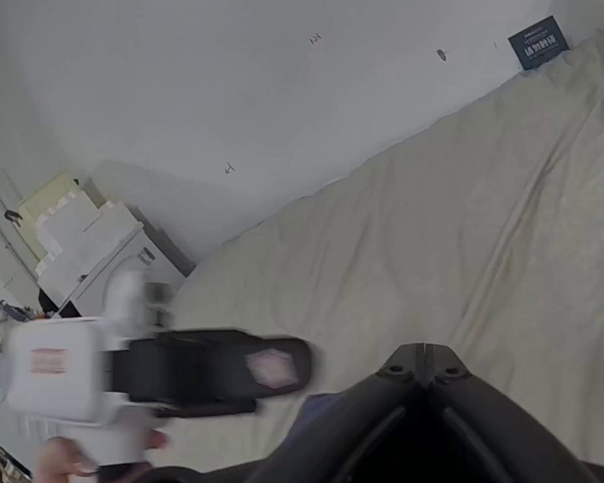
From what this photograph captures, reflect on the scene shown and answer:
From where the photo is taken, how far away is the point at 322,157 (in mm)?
1386

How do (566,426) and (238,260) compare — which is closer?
(566,426)

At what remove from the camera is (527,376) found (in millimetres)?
298

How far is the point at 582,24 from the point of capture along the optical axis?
777 mm

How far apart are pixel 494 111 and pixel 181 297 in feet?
4.330

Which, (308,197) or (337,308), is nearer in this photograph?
(337,308)

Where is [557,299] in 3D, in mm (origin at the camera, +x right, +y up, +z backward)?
(265, -72, -324)

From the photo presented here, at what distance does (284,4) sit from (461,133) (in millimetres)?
769

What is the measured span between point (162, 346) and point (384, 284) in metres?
0.429

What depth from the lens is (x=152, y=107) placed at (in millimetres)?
1531

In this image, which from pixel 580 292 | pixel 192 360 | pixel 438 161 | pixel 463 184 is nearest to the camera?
pixel 192 360

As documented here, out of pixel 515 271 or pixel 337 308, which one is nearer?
pixel 515 271

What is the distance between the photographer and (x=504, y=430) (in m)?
0.060

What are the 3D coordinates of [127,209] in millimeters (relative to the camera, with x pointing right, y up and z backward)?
(-982, 143, -1956)

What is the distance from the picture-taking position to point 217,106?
4.640 ft

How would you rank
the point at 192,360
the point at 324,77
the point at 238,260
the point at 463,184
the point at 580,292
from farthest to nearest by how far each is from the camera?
the point at 238,260 > the point at 324,77 > the point at 463,184 > the point at 580,292 > the point at 192,360

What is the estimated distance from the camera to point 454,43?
0.985 metres

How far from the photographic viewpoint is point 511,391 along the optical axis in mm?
301

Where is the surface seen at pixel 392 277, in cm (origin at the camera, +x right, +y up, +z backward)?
(14.3, -5.9, -58.5)

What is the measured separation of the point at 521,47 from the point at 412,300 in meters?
0.958

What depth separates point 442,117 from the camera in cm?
113.9

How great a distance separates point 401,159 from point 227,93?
2.509 feet

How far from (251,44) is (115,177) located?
1.094 m
